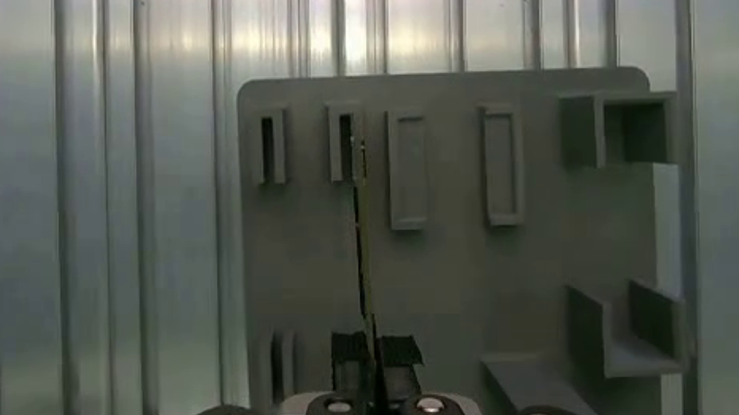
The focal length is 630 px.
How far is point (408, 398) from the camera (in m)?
0.120
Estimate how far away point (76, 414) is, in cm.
31.7
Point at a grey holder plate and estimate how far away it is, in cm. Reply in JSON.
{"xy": [511, 178], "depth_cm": 30.4}
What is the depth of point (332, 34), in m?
0.321
